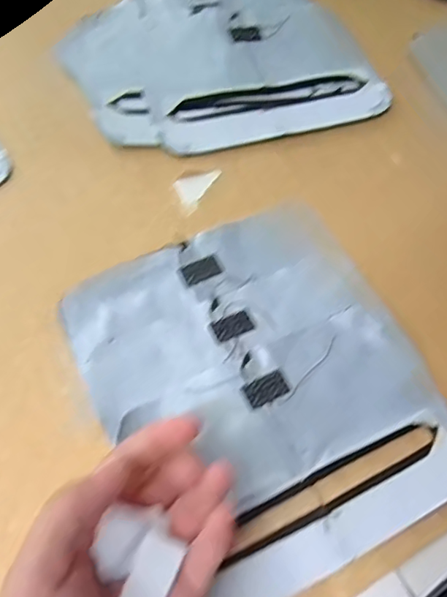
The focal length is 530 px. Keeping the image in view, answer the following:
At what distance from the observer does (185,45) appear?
0.440 meters

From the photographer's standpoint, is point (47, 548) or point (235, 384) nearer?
point (47, 548)

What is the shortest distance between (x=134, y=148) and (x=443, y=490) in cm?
31.9

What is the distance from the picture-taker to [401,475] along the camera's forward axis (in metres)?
0.325

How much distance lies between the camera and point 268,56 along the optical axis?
0.445 metres

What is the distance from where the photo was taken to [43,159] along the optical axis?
1.335 ft

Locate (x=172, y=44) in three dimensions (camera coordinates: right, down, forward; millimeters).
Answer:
(-42, -211, 440)

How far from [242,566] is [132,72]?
1.198 ft

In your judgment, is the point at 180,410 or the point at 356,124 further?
the point at 356,124

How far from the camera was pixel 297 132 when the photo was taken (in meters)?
0.421

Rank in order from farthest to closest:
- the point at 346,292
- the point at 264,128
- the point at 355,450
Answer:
the point at 264,128
the point at 346,292
the point at 355,450

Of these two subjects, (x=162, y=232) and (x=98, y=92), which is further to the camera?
(x=98, y=92)

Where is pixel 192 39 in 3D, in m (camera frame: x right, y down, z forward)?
(-0.026, -0.216, 0.442)

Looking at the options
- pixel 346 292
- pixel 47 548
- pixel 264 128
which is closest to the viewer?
pixel 47 548

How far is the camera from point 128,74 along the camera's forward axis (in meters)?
0.431

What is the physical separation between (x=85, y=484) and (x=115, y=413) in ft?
0.313

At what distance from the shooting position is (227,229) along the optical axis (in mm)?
388

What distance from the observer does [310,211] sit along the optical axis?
0.397 m

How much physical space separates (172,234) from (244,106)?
12.9cm

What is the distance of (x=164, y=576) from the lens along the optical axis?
24.6 cm

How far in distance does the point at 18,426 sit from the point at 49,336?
0.193 ft

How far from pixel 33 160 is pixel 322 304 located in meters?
0.240

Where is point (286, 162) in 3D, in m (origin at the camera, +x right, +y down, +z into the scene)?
(0.049, -0.105, 0.409)
